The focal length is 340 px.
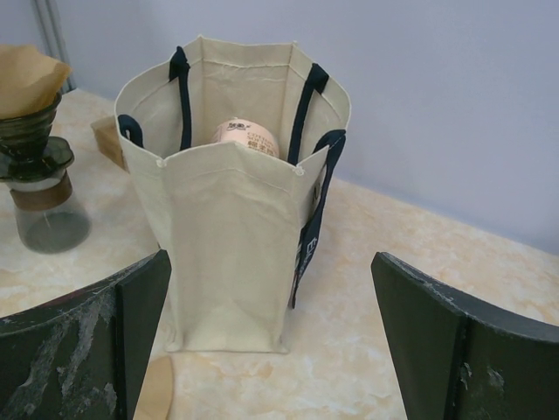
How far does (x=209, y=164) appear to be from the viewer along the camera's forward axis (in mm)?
284

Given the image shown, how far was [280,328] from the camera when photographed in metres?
0.379

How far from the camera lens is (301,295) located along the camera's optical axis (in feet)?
1.593

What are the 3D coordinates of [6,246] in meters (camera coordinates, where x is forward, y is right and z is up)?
(0.468, -0.378, -0.046)

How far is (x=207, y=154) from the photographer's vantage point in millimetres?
278

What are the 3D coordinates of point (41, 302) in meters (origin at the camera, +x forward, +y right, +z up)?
(0.418, -0.294, -0.110)

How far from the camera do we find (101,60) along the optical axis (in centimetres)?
75.8

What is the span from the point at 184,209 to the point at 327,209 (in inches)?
14.98

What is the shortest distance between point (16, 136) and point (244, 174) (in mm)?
258

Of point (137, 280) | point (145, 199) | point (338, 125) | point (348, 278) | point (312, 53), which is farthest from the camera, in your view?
point (312, 53)

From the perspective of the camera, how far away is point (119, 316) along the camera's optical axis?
0.332 ft

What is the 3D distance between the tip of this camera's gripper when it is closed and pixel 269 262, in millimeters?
194

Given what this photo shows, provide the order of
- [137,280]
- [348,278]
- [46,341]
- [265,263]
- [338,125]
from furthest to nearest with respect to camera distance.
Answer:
[348,278] > [338,125] > [265,263] > [137,280] > [46,341]

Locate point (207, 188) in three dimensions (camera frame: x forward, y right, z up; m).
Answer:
(0.297, -0.062, 0.021)

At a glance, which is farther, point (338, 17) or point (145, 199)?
point (338, 17)

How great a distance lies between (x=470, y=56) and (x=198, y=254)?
1.606ft

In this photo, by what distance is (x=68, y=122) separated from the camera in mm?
706

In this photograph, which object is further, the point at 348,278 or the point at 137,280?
the point at 348,278

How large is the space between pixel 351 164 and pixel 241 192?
43.2 cm

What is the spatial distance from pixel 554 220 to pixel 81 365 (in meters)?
0.759

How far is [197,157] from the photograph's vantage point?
27.4 cm

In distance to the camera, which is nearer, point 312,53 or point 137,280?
point 137,280

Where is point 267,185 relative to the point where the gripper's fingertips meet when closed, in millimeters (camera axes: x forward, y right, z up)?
(140, -6, 43)

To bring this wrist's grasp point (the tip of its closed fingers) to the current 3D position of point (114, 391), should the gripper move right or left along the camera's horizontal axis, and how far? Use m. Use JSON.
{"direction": "left", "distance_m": 0.044}

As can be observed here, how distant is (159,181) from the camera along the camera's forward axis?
25.6cm

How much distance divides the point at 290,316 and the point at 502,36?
494 millimetres

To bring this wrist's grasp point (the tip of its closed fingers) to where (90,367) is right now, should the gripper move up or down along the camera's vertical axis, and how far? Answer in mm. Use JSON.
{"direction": "down", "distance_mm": 19}
